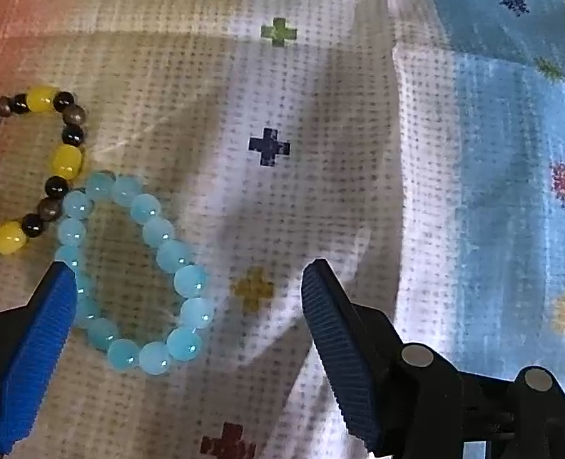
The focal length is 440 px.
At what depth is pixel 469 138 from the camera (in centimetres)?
17.5

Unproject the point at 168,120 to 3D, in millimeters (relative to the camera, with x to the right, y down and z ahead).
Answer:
(-46, -44, 171)

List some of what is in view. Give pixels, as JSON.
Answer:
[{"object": "pale blue bead bracelet", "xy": [137, 274]}]

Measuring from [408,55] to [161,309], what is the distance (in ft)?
0.494

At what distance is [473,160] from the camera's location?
17.3 cm

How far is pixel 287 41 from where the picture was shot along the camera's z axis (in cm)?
18.4

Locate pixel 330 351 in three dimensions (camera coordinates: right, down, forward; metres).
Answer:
(0.012, 0.028, 0.097)

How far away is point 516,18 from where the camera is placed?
204 millimetres

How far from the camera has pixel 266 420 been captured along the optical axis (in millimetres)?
141

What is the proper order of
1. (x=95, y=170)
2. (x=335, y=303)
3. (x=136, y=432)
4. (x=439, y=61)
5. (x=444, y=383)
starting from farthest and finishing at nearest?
(x=439, y=61)
(x=95, y=170)
(x=136, y=432)
(x=335, y=303)
(x=444, y=383)

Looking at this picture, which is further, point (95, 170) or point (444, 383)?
point (95, 170)

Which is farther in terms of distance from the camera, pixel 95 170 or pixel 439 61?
pixel 439 61

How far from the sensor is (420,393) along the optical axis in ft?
0.236

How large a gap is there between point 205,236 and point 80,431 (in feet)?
0.286

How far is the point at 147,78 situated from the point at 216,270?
0.292 ft

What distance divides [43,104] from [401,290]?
167 mm

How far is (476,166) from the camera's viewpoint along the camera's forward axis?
173 millimetres

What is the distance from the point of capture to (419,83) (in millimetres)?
180
